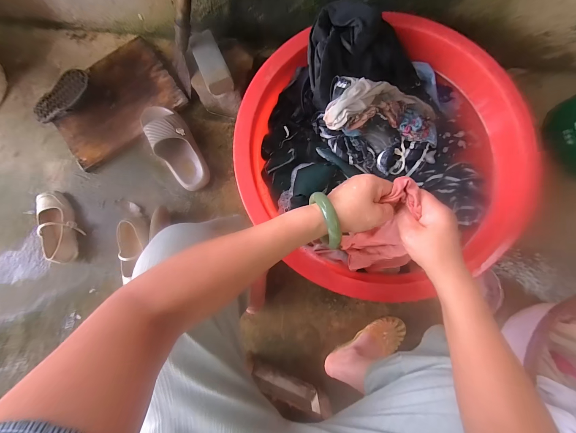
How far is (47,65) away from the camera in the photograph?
79.0cm

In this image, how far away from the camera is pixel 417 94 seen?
0.65 m

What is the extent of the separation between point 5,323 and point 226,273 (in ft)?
2.65

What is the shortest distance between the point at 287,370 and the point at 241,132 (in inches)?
23.52

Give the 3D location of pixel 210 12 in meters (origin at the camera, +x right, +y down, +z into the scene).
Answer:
(-0.224, -0.585, 0.706)

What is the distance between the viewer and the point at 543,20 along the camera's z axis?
1.998ft

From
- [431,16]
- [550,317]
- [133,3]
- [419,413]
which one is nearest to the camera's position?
[419,413]

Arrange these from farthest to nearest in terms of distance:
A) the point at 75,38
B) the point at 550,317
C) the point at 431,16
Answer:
the point at 75,38
the point at 431,16
the point at 550,317

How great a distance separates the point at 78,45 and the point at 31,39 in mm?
146

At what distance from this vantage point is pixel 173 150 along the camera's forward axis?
68.3cm

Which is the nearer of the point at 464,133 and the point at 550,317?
the point at 550,317

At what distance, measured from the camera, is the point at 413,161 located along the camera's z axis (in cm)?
61.4

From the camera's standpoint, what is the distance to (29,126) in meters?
0.75

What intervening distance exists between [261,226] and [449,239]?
0.21 meters

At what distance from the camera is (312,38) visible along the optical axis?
21.60 inches

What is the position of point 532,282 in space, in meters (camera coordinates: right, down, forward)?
(0.663, 0.178, 0.664)

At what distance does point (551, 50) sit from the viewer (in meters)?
0.66

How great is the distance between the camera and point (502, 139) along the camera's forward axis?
1.892 ft

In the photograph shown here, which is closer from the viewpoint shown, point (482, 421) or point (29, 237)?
point (482, 421)

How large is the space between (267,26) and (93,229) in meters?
0.77

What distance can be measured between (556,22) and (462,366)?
870mm

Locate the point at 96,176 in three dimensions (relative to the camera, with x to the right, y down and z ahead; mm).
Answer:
(-563, -117, 721)

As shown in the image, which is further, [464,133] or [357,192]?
[464,133]
